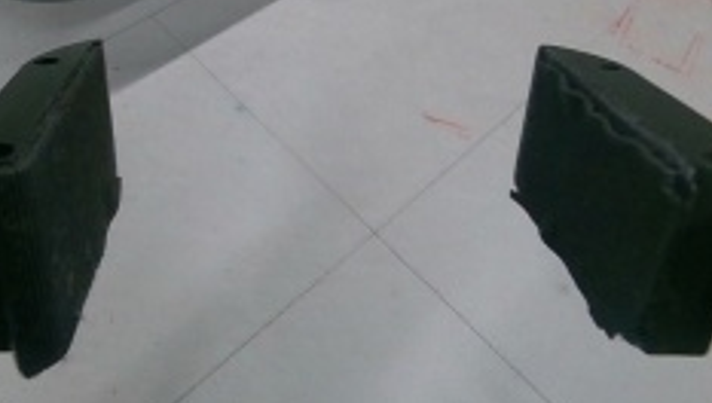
Point 117,47 vs point 530,22: is the first one farther from the camera?
1. Yes
2. No
2. No
camera to point 108,276 distance pls
1. 4.6 centimeters
2. 8.3 centimeters
3. 14.9 centimeters
4. 26.6 centimeters
3. 14.9 centimeters
I'd like to know which is nearer the camera: point 664,32 or point 490,294.
1. point 490,294
2. point 664,32
1. point 490,294
What's the z-distance of point 655,178 from the camera?
1. 25.7 centimeters
2. 8.4 centimeters
3. 14.7 centimeters
4. 4.8 centimeters
2. 8.4 centimeters
what is distance of point 368,1 to the camera
1. 20.7 centimeters
2. 43.4 centimeters
1. 20.7 centimeters
I need the actual distance from point 117,47 to point 530,22, not the on-screen one.
1. 26.5 centimeters
2. 3.0 centimeters
3. 12.9 centimeters
4. 6.3 centimeters
3. 12.9 centimeters
